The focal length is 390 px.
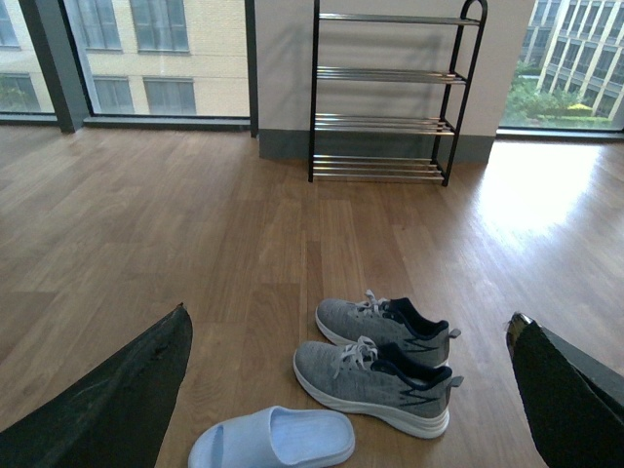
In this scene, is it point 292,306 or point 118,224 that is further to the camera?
point 118,224

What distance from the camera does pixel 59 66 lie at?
167.2 centimetres

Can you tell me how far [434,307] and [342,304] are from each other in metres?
0.213

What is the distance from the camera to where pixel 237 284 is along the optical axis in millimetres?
841

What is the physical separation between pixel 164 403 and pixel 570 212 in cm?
135.7

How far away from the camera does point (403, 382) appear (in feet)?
1.901

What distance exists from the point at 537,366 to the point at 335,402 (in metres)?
0.555

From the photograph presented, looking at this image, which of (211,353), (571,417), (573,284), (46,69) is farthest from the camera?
(46,69)

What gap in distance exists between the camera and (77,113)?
5.849 ft

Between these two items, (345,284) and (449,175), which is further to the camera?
(449,175)

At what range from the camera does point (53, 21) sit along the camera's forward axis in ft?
5.308

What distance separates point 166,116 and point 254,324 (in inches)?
59.00

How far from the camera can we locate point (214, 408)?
1.956ft

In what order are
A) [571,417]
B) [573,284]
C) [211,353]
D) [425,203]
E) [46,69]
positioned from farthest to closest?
[46,69] > [425,203] > [573,284] > [211,353] > [571,417]

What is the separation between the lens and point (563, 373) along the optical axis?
3.09 inches

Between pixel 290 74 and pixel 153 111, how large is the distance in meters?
0.873

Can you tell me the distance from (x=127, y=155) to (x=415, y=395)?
1.418m

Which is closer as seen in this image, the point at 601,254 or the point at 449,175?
the point at 601,254

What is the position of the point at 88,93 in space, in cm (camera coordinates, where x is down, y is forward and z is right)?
(-69.4, 182.8, -106.0)

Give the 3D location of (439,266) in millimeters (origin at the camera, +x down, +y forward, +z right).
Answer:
(65, 919, 302)

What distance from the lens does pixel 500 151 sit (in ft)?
5.447

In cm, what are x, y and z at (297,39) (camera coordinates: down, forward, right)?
(-67.7, 131.2, -4.7)

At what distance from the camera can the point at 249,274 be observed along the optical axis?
86.9cm
